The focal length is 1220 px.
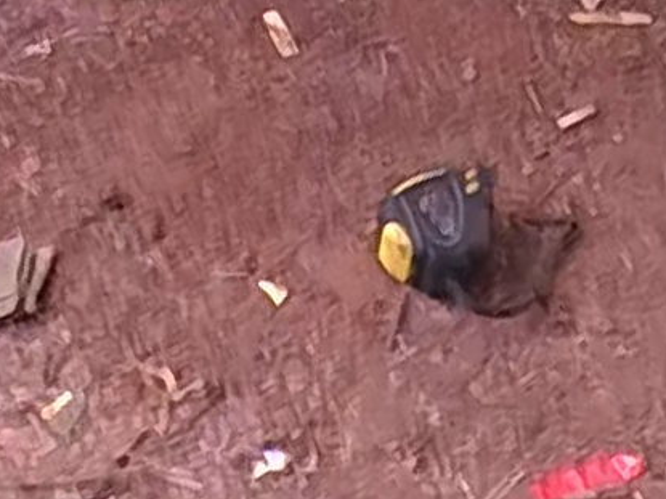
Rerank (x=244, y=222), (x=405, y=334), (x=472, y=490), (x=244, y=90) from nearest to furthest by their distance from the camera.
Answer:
(x=472, y=490)
(x=405, y=334)
(x=244, y=222)
(x=244, y=90)

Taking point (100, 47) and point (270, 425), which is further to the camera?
point (100, 47)

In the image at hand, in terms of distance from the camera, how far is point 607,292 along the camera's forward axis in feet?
2.339

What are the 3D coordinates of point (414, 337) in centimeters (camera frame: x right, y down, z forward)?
(4.6, 4.9, 69.1)

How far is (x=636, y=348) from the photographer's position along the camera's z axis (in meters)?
0.683

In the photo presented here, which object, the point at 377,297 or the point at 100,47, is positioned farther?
the point at 100,47

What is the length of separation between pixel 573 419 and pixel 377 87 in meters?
0.309

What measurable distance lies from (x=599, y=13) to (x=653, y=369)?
0.338m

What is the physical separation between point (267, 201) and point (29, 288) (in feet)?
0.506

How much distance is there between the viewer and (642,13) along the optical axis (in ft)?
2.972

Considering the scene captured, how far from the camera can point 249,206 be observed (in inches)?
30.60

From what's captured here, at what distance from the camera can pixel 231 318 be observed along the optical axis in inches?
28.44

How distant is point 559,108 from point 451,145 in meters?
0.086

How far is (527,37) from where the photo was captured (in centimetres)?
89.0

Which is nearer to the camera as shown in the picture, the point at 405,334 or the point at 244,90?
the point at 405,334

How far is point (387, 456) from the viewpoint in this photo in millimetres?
647

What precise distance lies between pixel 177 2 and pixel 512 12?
0.869 ft

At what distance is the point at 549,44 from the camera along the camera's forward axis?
0.881m

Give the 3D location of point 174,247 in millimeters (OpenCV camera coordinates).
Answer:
(-98, -1, 762)

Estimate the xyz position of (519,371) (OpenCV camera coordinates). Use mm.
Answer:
(103, 67, 678)

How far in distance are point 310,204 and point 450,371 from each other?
0.524 ft

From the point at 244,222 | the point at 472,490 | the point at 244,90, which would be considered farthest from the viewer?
the point at 244,90

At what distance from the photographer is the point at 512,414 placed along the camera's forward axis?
2.166ft
